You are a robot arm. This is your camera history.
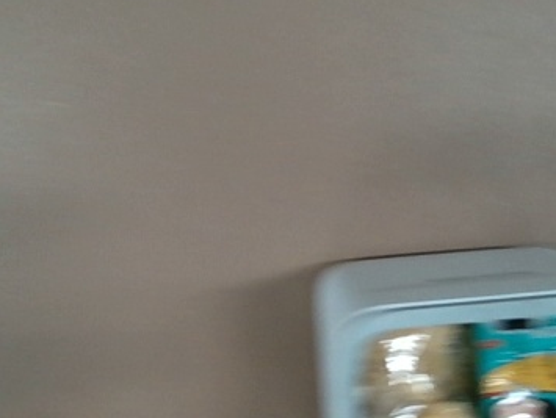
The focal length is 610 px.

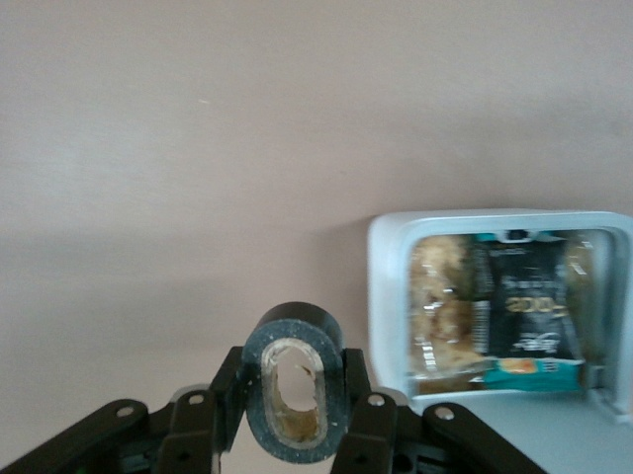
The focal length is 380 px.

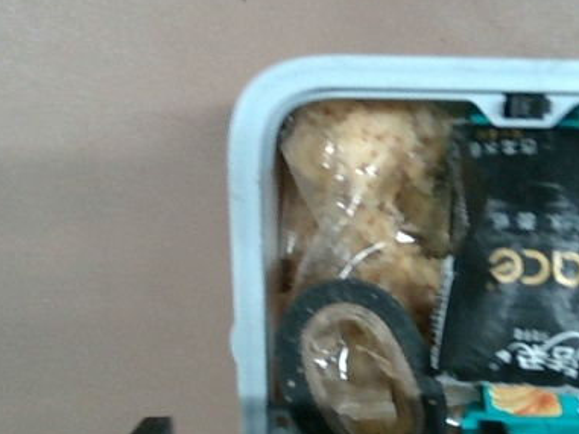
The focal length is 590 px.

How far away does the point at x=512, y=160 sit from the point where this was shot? about 15.3 centimeters
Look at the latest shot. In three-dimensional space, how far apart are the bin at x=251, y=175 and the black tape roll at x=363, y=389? about 6.8 centimeters
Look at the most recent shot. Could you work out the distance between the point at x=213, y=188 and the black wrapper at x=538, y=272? about 16.0 centimeters
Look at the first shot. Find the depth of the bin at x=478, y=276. about 28.3 centimeters
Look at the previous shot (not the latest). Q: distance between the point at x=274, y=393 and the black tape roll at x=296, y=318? about 3.2 centimeters
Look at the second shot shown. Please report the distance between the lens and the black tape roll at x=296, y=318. about 14.3 centimeters
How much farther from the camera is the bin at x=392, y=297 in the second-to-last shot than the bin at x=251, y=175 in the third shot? 7.4 centimeters
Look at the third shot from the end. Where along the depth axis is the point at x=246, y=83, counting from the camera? about 33.5 centimeters
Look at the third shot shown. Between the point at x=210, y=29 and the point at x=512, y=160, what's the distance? about 15.6 centimeters
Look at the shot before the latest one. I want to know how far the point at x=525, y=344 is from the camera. about 23.2 centimeters
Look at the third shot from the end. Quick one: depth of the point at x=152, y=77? about 33.3 centimeters
